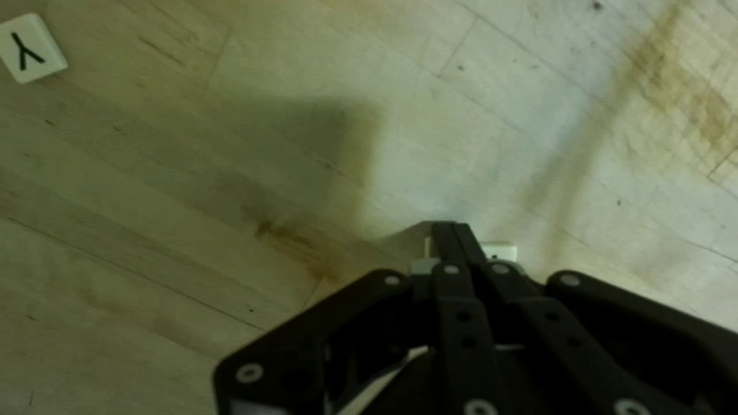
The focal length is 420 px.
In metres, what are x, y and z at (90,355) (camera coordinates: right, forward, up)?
(-0.135, 0.204, -0.071)

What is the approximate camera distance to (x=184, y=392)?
21.3 cm

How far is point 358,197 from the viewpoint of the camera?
169 millimetres

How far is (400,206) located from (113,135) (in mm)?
113

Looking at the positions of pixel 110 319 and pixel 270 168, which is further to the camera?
pixel 110 319

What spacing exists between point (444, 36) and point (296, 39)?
5.1cm

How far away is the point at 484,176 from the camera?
0.539 ft

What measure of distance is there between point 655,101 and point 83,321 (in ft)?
0.838

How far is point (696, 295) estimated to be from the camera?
0.607ft

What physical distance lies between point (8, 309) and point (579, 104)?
25.8cm

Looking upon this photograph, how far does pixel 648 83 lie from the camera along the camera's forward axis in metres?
0.149

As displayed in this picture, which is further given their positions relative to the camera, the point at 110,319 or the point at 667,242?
the point at 110,319

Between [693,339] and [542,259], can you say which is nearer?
[693,339]

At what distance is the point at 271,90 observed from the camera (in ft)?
0.500

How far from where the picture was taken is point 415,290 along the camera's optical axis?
126 millimetres

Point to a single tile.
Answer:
(500, 252)

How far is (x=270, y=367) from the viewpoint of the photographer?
0.286 feet

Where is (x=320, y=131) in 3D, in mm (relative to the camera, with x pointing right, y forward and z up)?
(-19, 158, 29)
